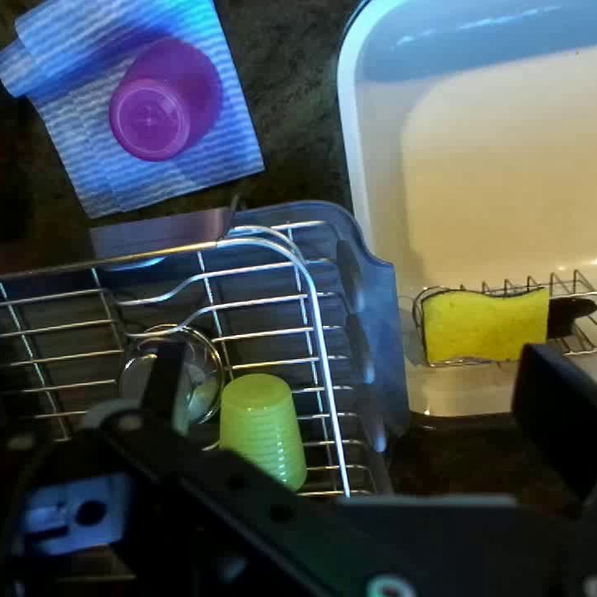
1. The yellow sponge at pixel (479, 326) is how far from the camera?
59.0 centimetres.
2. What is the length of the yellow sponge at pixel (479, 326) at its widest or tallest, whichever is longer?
11.4 centimetres.
